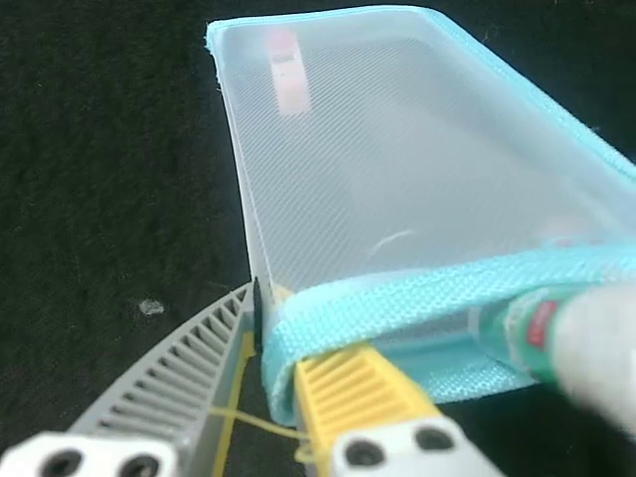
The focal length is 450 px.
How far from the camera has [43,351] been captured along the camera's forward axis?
0.267 m

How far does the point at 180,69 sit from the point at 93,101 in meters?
0.065

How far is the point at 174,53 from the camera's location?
31.9 cm

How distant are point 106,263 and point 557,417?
0.268 metres

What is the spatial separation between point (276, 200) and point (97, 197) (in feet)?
0.430

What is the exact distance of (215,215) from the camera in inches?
11.04

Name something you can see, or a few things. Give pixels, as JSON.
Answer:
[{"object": "blurred glue stick", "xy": [557, 334]}]

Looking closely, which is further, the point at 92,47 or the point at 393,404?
the point at 92,47

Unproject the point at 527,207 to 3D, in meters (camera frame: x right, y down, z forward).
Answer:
(0.108, -0.017, 0.232)

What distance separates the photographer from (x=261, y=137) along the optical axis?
0.864ft

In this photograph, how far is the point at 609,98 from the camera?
10.96 inches

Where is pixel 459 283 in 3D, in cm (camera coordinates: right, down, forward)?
(3.7, 1.1, 11.7)

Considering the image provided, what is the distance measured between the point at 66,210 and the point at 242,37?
0.165 meters

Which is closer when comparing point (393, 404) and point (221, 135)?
point (393, 404)

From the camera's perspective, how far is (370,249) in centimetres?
22.4

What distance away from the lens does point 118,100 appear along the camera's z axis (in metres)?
0.314

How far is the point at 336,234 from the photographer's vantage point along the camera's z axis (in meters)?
0.228
